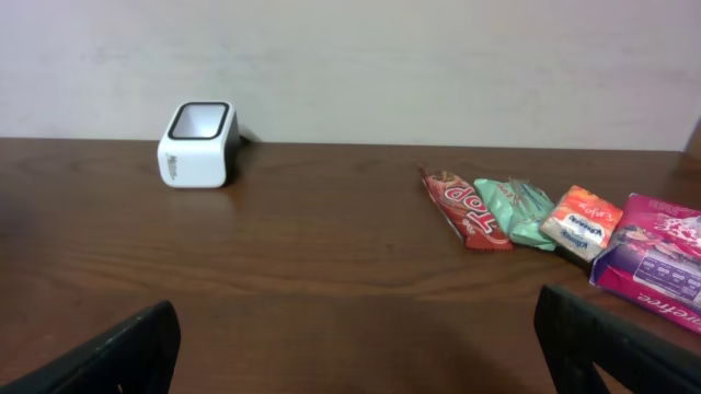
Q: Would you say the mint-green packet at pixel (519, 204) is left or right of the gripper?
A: right
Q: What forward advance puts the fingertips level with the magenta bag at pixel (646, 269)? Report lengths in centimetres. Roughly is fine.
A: 17
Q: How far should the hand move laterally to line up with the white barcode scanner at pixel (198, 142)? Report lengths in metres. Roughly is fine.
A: 0.20 to the left
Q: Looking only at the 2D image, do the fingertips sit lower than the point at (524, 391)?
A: no
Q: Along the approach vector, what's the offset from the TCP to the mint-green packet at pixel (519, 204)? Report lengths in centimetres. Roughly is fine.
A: 29
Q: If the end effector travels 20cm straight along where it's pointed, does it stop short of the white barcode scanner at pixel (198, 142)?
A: yes
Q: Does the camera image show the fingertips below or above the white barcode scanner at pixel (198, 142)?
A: below
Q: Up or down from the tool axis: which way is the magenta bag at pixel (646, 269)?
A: down
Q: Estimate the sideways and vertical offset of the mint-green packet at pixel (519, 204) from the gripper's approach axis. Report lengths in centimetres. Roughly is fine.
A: 19 to the right and 10 down
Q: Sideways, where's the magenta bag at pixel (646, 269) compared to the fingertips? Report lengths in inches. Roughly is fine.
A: 10 to the right
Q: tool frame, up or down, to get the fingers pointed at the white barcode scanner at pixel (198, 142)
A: down
